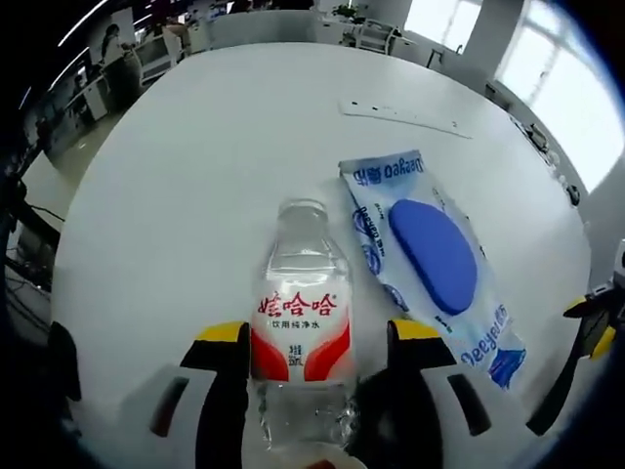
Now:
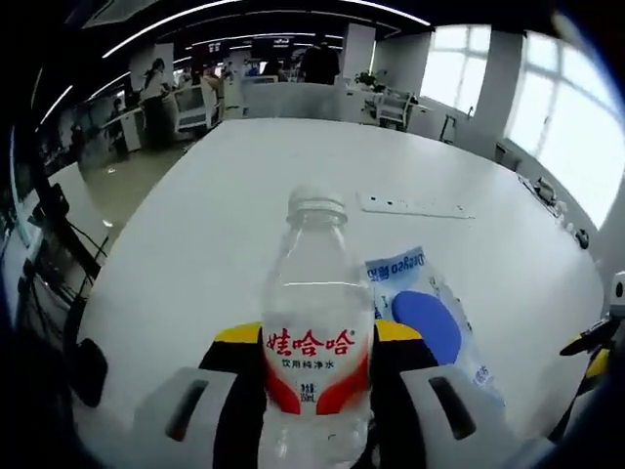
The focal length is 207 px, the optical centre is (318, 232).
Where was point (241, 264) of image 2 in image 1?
[195, 183]
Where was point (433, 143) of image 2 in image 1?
[419, 68]
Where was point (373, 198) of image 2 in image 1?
[355, 103]
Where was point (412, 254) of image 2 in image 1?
[408, 157]
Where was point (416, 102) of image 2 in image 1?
[399, 34]
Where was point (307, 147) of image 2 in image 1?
[277, 63]
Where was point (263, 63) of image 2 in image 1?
[230, 4]
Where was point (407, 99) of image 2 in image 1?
[390, 31]
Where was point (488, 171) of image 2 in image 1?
[479, 102]
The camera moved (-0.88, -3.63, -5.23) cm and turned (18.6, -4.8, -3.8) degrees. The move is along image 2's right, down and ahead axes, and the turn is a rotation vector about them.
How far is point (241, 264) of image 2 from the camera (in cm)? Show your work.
In image 1: (195, 183)
Lens distortion: too large to triangulate
Estimated depth ≈ 24.7 cm
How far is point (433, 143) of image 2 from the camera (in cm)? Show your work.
In image 1: (419, 68)
Lens distortion: too large to triangulate
Estimated depth ≈ 78.2 cm
